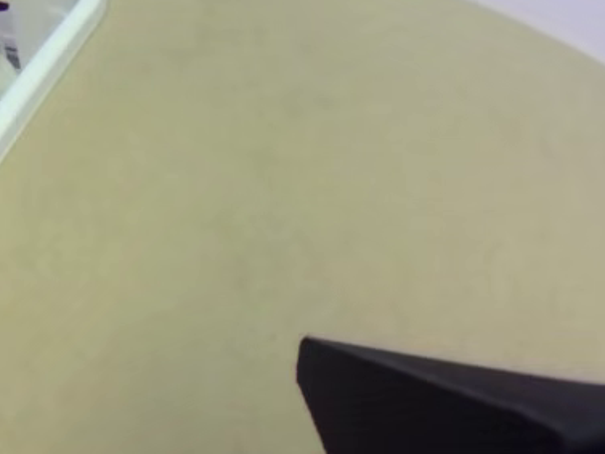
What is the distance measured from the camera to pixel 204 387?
254 millimetres

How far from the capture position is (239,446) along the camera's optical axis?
24.4 cm

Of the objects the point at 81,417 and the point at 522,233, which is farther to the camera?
the point at 522,233

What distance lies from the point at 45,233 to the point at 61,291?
3.6 cm

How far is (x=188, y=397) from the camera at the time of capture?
0.250 metres

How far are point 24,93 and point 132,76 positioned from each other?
72mm

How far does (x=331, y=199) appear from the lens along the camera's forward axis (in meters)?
0.323

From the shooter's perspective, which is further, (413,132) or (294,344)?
(413,132)

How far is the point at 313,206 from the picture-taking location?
31.9 cm

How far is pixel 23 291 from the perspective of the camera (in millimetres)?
254

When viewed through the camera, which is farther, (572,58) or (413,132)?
(572,58)

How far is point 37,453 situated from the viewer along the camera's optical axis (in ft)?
0.715

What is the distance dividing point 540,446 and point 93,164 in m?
0.293

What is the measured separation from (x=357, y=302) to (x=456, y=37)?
0.258 metres

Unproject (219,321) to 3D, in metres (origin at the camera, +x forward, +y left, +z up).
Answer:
(0.272, 0.041, -0.047)

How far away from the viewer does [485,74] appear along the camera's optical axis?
1.363ft

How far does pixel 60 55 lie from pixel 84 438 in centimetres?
24.4

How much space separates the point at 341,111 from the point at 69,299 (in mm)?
207

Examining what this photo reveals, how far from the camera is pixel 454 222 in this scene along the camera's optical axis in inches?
13.19

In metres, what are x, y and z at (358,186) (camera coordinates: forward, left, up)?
(0.332, -0.034, 0.023)

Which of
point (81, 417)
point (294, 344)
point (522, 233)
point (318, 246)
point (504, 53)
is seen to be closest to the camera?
point (81, 417)

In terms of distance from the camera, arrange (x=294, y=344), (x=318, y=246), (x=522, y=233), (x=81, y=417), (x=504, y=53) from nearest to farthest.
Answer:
(x=81, y=417) → (x=294, y=344) → (x=318, y=246) → (x=522, y=233) → (x=504, y=53)

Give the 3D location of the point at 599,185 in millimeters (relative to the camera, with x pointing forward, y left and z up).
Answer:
(385, -235, 29)
